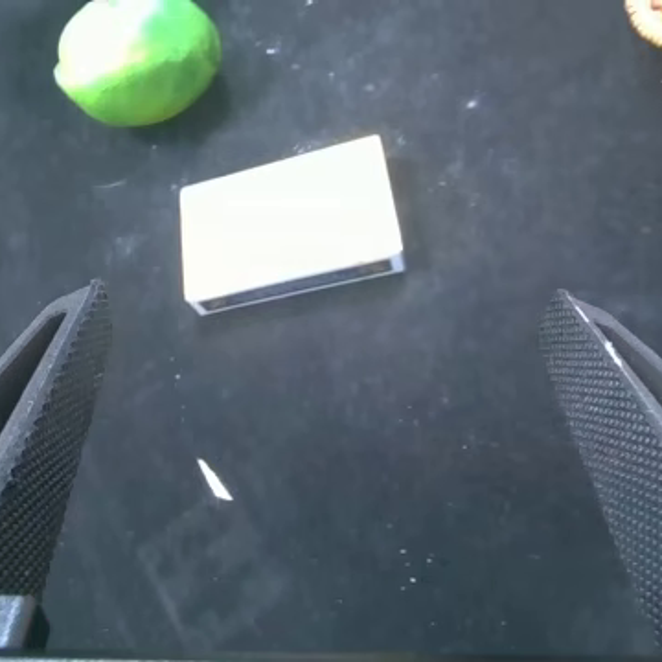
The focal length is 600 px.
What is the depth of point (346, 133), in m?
0.296
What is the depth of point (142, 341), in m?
0.284
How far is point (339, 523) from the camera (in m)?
0.229
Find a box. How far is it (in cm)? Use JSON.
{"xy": [291, 221], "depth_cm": 26.5}
